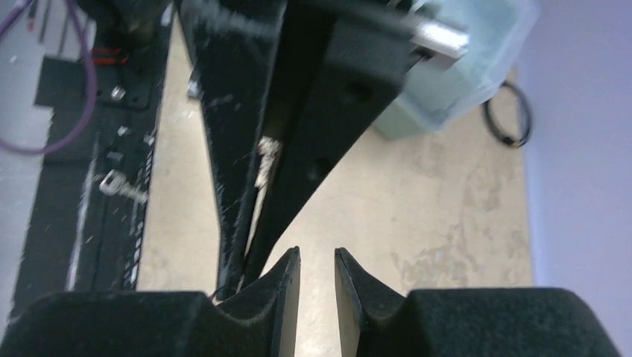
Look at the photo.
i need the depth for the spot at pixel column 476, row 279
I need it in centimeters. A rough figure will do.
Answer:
59 centimeters.
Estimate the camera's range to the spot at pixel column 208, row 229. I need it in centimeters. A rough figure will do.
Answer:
43 centimeters.
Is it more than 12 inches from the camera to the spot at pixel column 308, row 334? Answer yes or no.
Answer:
Yes.
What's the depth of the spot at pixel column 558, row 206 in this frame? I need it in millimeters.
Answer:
653 millimeters.
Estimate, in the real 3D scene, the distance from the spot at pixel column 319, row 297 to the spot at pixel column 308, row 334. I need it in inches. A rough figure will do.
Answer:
2 inches.
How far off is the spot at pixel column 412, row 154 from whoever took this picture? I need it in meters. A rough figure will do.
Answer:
0.58 meters.
